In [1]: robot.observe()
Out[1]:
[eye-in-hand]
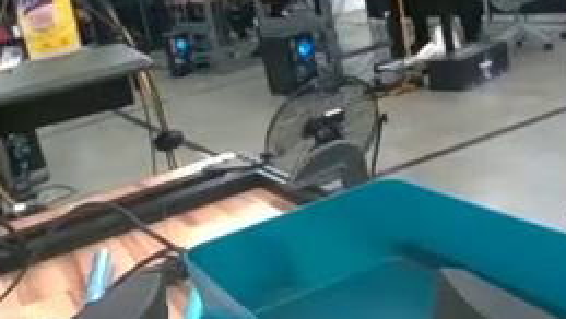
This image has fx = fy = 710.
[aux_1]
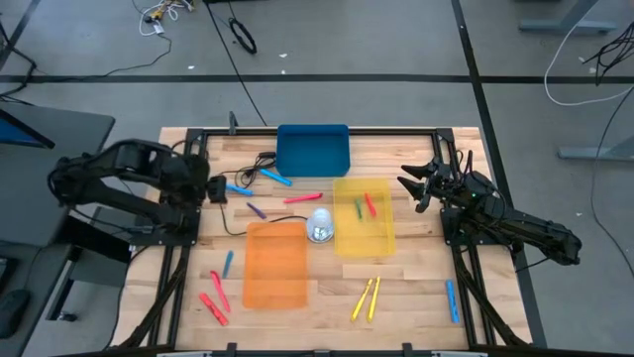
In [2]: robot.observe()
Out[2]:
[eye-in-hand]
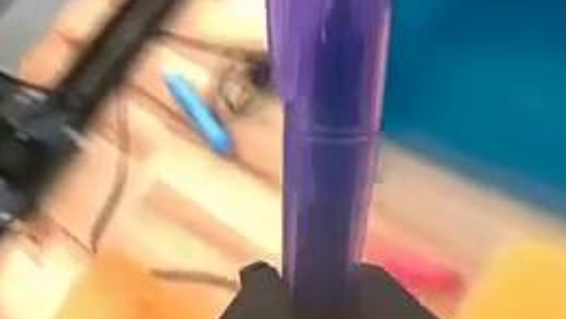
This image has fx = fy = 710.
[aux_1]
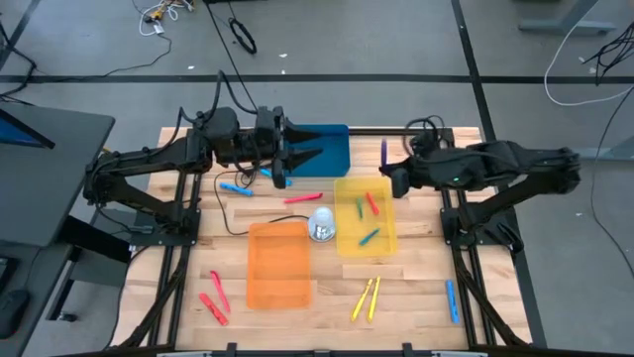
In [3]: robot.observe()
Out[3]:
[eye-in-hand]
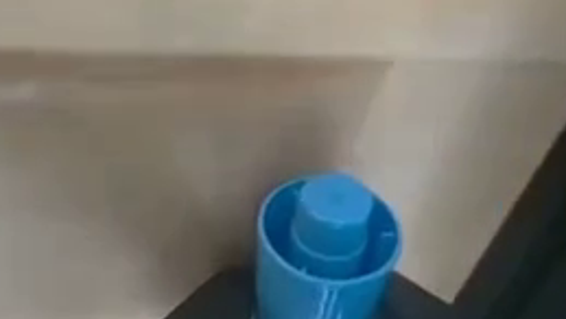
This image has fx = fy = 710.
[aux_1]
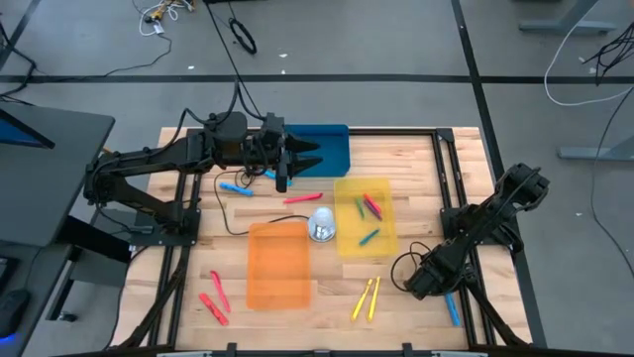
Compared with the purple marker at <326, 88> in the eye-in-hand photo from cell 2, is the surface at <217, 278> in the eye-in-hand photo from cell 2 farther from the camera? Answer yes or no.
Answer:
yes
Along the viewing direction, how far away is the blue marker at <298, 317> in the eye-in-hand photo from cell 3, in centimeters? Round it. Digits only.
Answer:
9
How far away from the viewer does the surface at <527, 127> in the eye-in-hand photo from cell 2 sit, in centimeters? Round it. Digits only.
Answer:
52
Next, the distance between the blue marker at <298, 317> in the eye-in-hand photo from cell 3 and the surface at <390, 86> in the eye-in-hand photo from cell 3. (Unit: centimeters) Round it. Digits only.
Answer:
3
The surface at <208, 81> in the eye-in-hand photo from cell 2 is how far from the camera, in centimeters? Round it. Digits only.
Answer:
69
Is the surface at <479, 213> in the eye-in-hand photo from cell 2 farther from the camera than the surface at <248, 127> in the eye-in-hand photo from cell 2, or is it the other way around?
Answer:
surface at <248, 127> in the eye-in-hand photo from cell 2
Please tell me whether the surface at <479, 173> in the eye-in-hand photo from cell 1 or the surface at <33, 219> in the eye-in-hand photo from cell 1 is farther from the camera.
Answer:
surface at <479, 173> in the eye-in-hand photo from cell 1
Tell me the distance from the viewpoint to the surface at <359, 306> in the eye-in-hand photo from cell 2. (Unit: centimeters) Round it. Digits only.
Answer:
9
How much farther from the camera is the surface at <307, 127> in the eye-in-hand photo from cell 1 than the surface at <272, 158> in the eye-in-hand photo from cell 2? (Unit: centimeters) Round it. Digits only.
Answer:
251
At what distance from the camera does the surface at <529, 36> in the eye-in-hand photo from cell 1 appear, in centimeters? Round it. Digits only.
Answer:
559
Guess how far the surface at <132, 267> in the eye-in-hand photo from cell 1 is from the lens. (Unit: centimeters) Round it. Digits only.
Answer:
65
